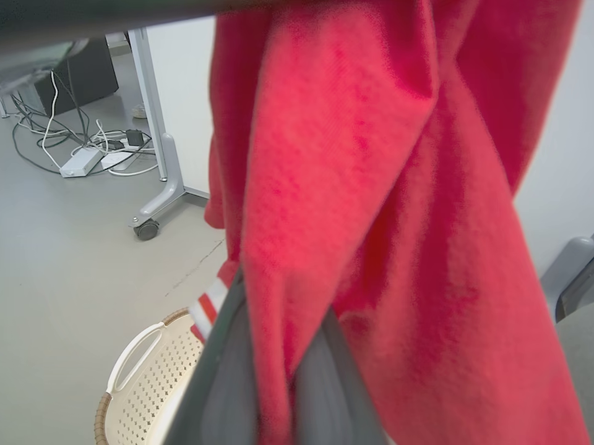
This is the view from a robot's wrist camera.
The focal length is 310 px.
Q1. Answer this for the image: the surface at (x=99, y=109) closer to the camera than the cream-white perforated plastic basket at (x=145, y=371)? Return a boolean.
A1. false

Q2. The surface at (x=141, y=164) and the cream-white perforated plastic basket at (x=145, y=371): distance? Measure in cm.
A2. 91.9 cm

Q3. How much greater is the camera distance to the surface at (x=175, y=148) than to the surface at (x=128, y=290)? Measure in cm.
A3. 14.1 cm

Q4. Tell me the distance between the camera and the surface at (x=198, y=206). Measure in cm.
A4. 94.8 cm

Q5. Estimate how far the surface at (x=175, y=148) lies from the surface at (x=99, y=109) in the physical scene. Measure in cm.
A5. 113.8 cm

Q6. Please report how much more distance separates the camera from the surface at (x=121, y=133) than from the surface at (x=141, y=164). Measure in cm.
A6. 21.6 cm

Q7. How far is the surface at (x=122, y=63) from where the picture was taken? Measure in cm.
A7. 229.6 cm

